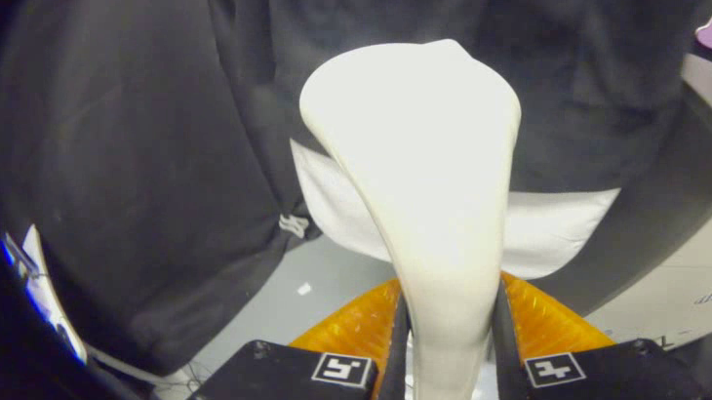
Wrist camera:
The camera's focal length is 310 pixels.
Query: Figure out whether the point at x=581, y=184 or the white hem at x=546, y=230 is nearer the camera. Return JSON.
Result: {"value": "point at x=581, y=184"}
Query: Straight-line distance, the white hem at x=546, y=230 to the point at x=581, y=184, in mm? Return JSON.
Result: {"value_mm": 69}
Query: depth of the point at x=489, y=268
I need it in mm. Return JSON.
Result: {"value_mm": 118}
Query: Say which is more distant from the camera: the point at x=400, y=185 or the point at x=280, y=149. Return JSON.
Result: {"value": "point at x=280, y=149"}
